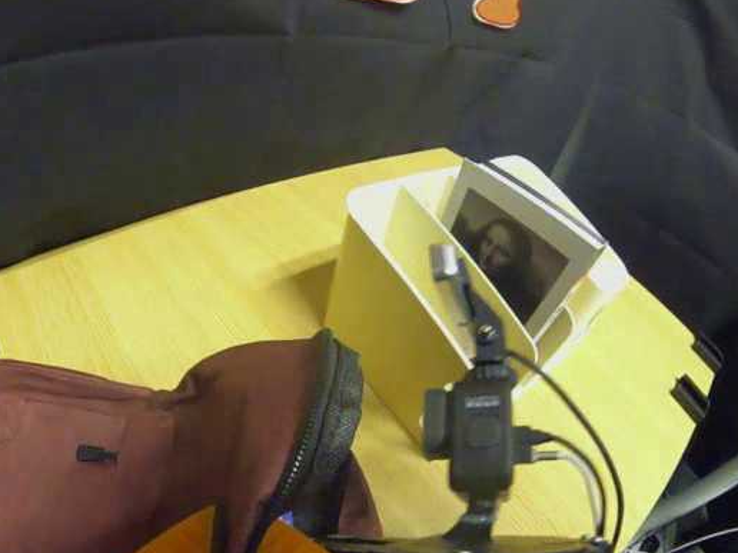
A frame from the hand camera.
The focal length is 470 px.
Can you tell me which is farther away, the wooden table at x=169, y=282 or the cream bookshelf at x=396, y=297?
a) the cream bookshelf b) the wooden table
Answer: b) the wooden table
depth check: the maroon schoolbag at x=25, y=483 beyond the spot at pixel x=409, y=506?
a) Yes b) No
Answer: b) No
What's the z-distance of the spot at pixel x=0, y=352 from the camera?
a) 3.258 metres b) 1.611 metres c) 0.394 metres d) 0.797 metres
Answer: c) 0.394 metres
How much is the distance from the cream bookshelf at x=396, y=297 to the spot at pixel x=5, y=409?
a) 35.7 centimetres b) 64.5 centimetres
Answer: a) 35.7 centimetres
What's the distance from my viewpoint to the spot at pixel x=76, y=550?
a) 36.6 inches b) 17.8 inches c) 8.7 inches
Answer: c) 8.7 inches
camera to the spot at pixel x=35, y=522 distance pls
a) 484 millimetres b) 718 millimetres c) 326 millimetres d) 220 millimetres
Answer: d) 220 millimetres
